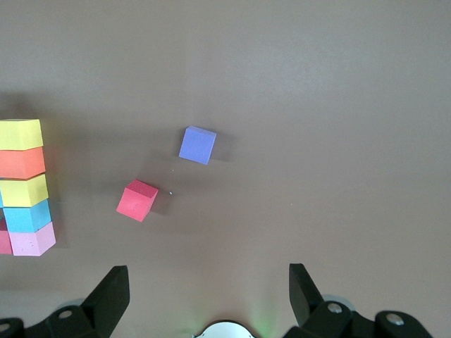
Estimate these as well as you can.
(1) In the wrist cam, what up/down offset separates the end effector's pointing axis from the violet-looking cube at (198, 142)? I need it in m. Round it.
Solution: up 0.07 m
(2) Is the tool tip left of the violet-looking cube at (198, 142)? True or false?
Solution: false
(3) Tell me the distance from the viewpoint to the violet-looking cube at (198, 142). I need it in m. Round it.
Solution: 0.55 m
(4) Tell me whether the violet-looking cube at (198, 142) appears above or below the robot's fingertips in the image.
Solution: above
